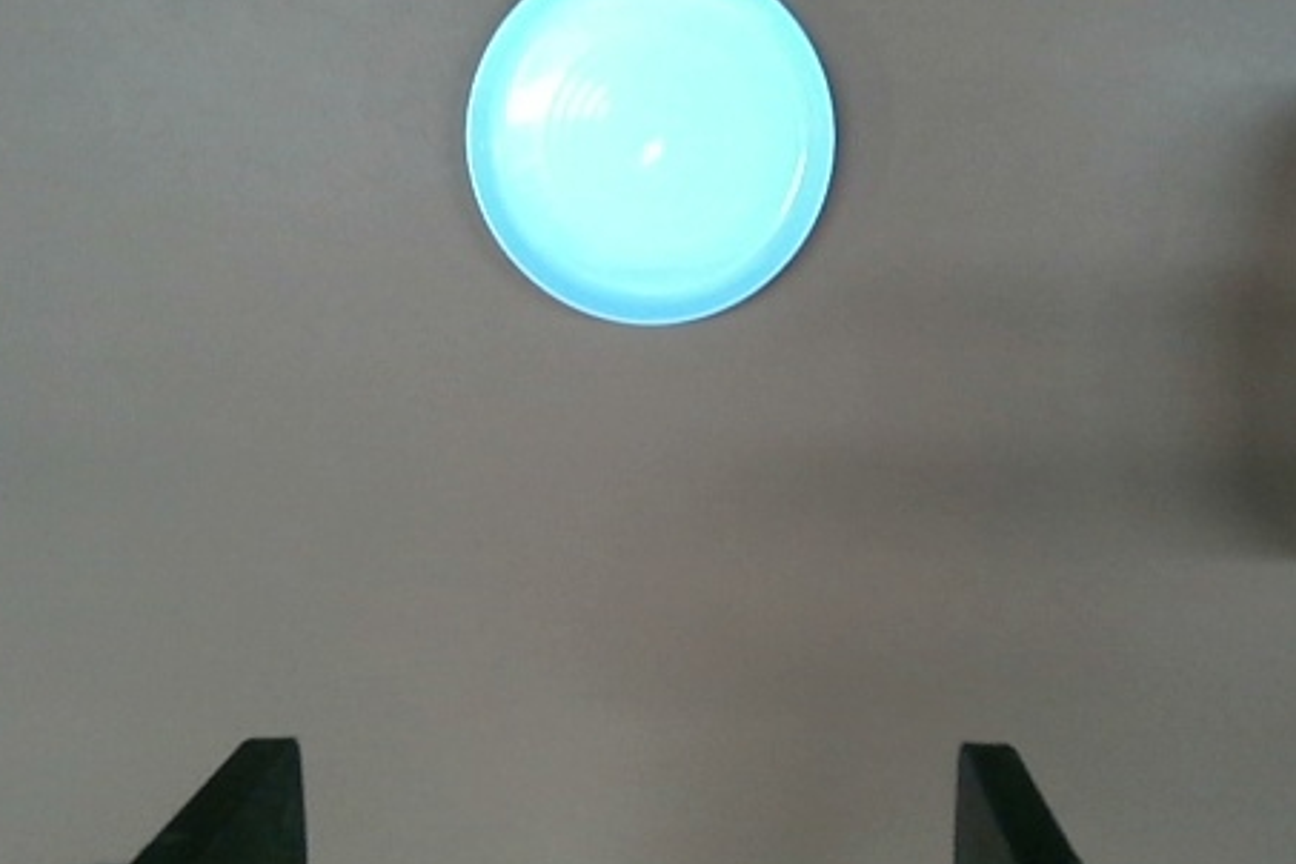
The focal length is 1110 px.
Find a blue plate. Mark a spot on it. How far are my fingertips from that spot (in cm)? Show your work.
Where the fingertips would meet: pixel (628, 806), depth ≈ 16.4 cm
Blue plate: pixel (650, 135), depth ≈ 56.9 cm
Forward = object depth − fingertip depth = 56.9 − 16.4 = 40.5 cm
Right of the fingertips ≈ -1.4 cm
Down from the fingertips ≈ -19.1 cm
Total distance = √(forward² + right² + down²) = √(40.5² + (-1.4)² + (-19.1)²) = 44.8 cm
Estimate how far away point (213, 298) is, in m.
0.594
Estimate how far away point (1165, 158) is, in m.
0.575
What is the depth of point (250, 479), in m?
0.612
